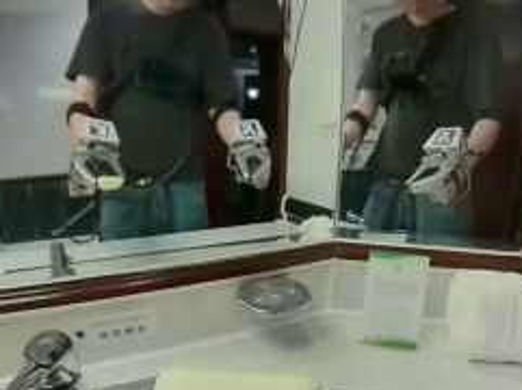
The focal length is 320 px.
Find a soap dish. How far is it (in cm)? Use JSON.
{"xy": [276, 297], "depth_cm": 45.6}
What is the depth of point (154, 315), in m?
0.443
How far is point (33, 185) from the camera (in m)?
2.084
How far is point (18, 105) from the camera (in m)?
1.872
